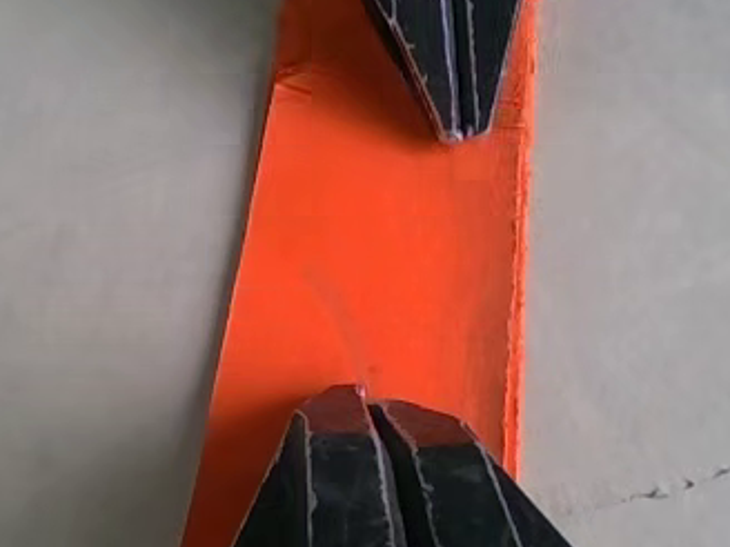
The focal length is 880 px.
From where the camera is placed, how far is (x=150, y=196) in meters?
0.118

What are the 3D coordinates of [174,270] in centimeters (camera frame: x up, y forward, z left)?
(0.0, 11.4, 2.5)

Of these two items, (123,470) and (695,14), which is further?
(695,14)

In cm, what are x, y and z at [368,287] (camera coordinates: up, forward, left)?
(-0.2, 11.3, 0.0)

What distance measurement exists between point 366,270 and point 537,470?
0.108ft

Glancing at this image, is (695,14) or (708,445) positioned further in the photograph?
(695,14)

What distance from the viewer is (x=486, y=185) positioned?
0.393 ft

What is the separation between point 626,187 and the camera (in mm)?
121

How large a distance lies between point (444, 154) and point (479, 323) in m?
0.025

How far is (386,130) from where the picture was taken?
0.402ft

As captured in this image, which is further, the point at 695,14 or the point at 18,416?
the point at 695,14

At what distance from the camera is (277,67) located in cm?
12.6

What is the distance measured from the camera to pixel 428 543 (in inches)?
2.69

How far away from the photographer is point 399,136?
122mm

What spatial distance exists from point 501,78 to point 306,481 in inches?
2.53

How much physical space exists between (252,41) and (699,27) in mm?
66

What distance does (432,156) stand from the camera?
12.1cm

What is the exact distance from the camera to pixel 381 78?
0.126 meters

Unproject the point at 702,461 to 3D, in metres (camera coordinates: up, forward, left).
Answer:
(-0.023, 0.107, -0.041)

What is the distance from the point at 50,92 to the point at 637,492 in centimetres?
9.6

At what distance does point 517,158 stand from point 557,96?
0.48 inches
